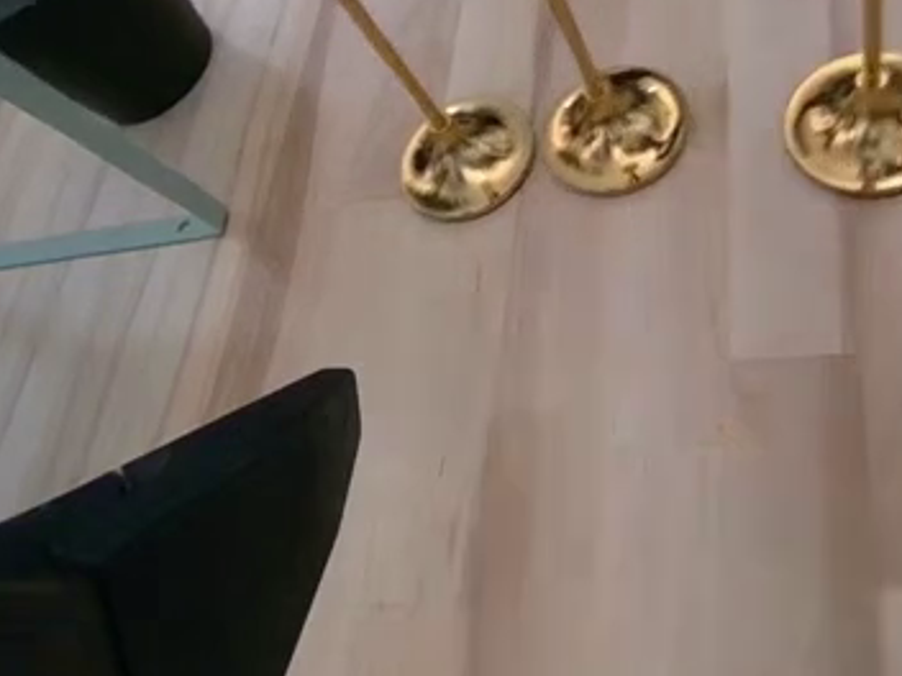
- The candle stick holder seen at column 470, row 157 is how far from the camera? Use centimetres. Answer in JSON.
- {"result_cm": 37.5}
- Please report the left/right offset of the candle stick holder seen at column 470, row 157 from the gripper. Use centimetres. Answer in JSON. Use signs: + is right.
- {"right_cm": -5.9}
